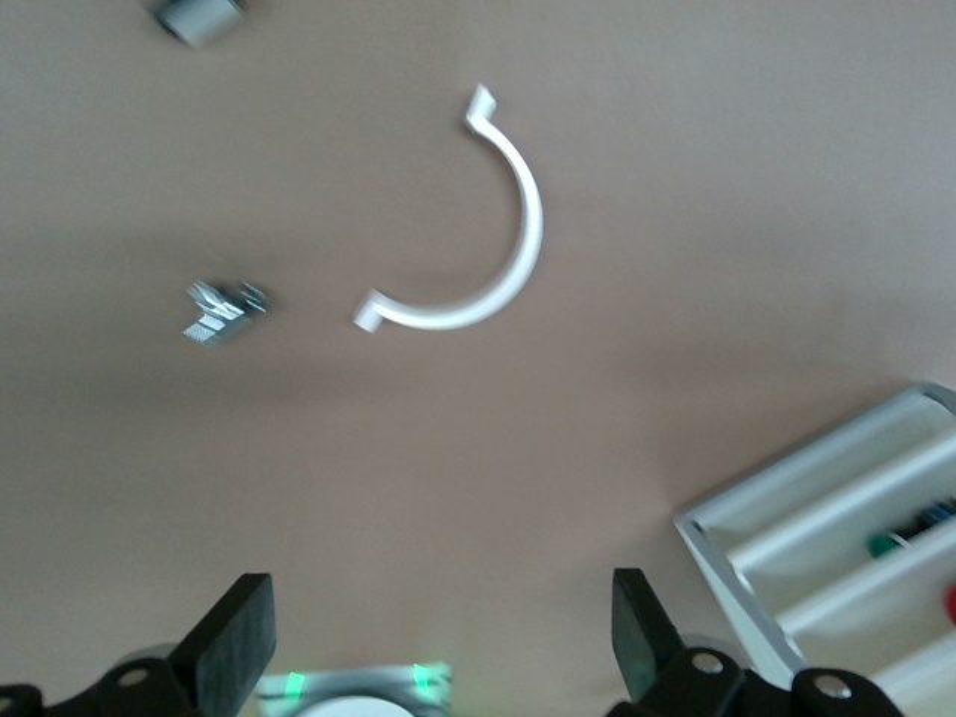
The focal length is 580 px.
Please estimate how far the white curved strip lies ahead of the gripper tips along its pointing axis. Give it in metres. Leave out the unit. 0.297
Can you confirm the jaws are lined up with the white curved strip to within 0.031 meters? No.
